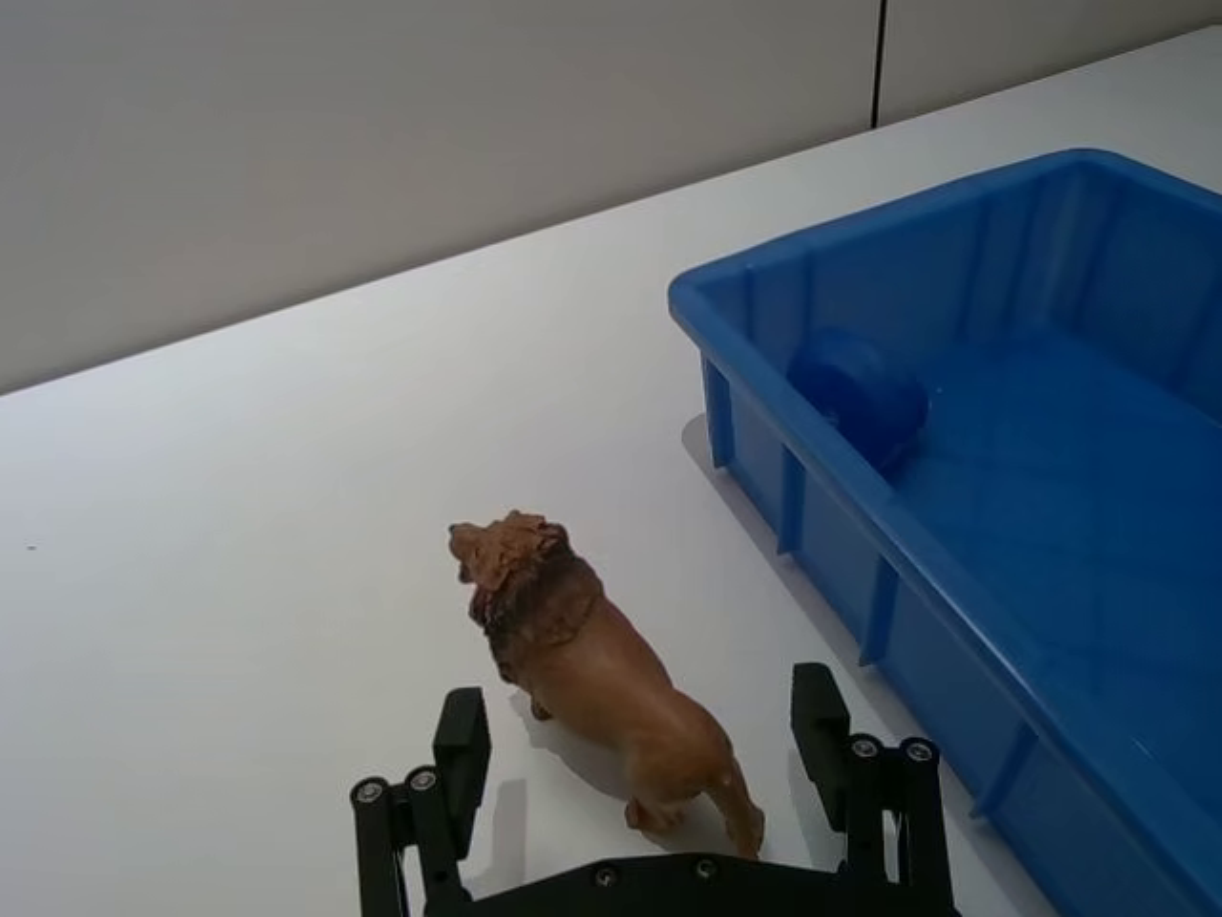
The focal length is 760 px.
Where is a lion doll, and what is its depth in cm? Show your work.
Position in the image: (594, 669)
Opposite edges: (562, 725), (653, 653)
Size in the image = √((653 − 562)² + (725 − 653)²) = 116 px
Physical size ≈ 2.5 cm
Distance = focal length × physical size / size in the image = 760 × 2.5 / 116 = 16.4 cm
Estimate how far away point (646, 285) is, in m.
0.379
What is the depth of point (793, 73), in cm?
45.2
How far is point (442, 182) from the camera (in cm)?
40.8
